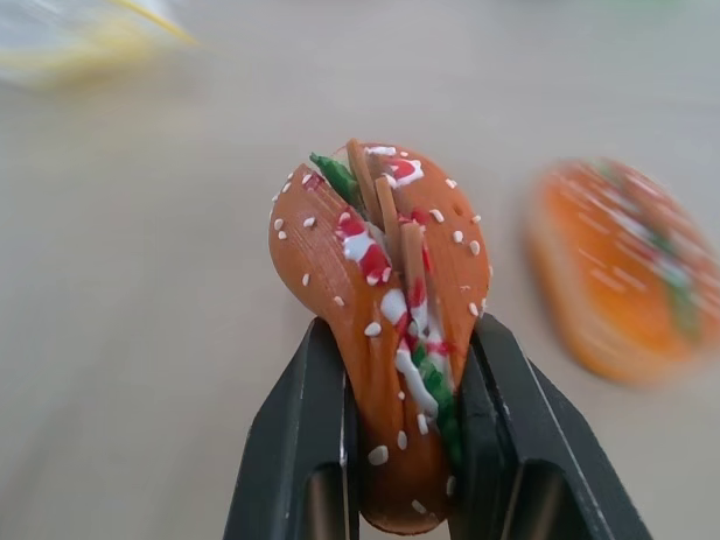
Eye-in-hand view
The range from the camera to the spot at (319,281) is 7.6 cm.
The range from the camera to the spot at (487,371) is 6.7 cm.
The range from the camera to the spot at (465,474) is 6.2 cm.
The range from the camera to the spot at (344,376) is 6.7 cm.
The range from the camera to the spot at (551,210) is 17.3 cm.
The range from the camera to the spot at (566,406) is 6.3 cm.
